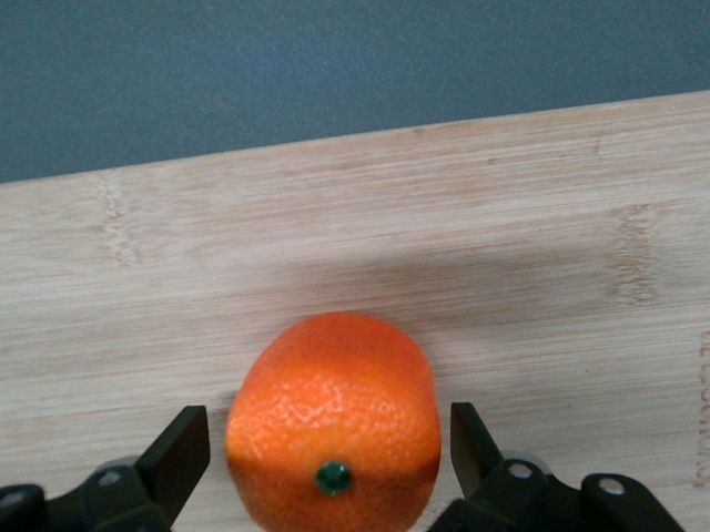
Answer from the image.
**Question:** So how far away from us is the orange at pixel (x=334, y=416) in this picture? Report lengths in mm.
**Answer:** ~110 mm

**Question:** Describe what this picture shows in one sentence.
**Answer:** An orange citrus fruit with a green stem end sits on a pale wooden surface between two black gripper fingers, with a dark blue-grey area beyond the surface.

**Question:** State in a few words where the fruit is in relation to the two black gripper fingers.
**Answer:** Between them

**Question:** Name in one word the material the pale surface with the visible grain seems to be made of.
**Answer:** Wood

